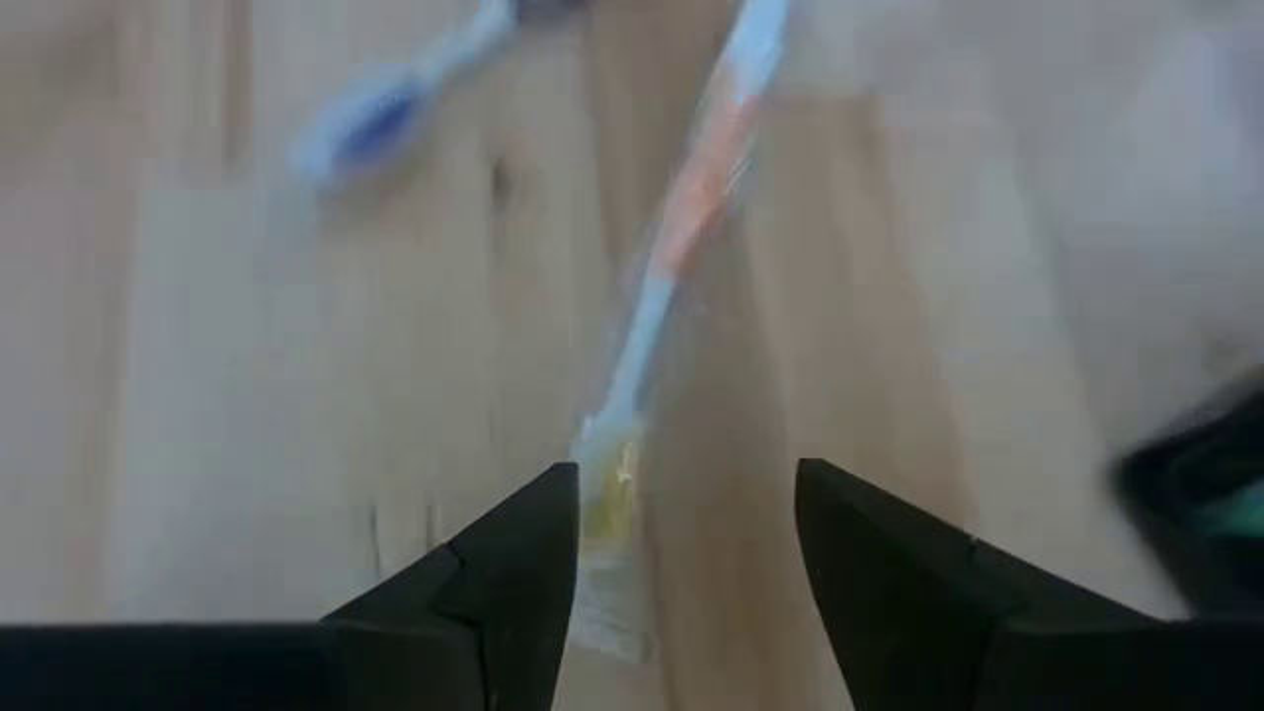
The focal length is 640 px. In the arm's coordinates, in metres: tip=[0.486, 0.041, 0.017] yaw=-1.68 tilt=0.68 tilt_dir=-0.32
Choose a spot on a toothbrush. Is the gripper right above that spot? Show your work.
Toothbrush: at (613, 621)
Going straight down, the gripper lands at: (664, 491)
Offset right in the image ≈ -0.010 m
Offset up in the image ≈ -0.025 m
Image right, in the arm's axes = (cos(yaw), sin(yaw)) = (cos(-1.68), sin(-1.68)) = (-0.109, -0.994)
Image up, in the arm's axes = (-sin(yaw), cos(yaw)) = (0.994, -0.109)
Move = offset right * image right + offset up * image up = -0.010 * (-0.109, -0.994) + (-0.025) * (0.994, -0.109) = (-0.024, 0.013) m
New position = tip + move = (0.486, 0.041) + (-0.024, 0.013) = (0.462, 0.054) m
Distance to move = sqrt((-0.024)^2 + 0.013^2) = 0.027 m
Lined up (within 0.02 m)? 0.027 >= 0.02, so no
